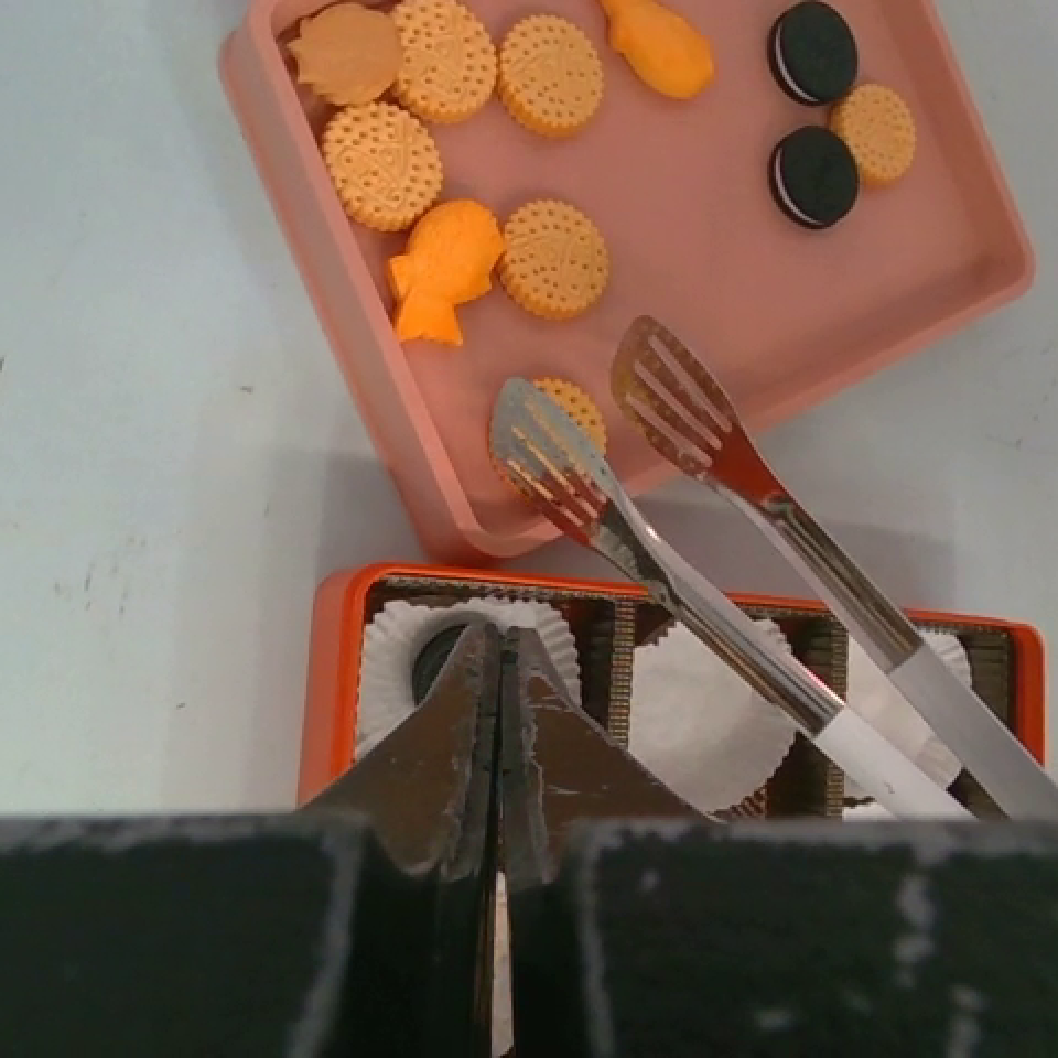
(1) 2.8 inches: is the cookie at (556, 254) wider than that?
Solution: No
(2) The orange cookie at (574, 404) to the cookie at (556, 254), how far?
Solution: Approx. 2.4 inches
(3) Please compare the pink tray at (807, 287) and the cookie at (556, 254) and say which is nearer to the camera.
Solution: The cookie
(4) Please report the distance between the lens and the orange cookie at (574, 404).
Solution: Approx. 14.9 inches
